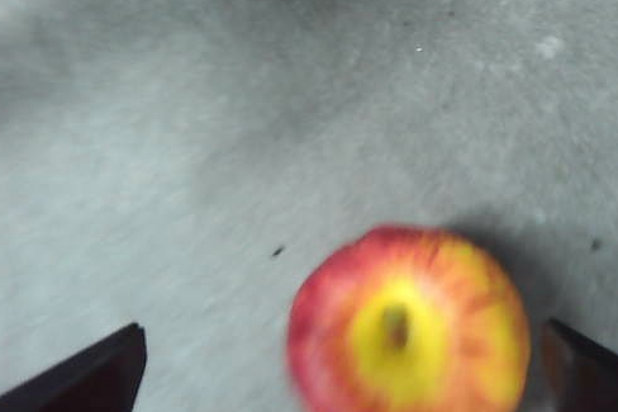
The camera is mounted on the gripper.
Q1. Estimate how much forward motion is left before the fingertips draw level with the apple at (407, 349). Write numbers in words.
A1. three centimetres

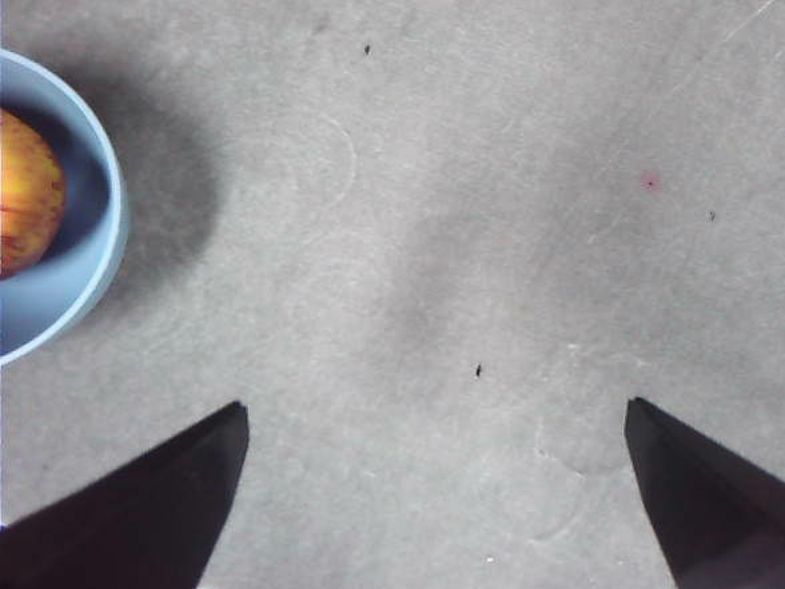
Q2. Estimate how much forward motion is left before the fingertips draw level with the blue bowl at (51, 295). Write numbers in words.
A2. twelve centimetres

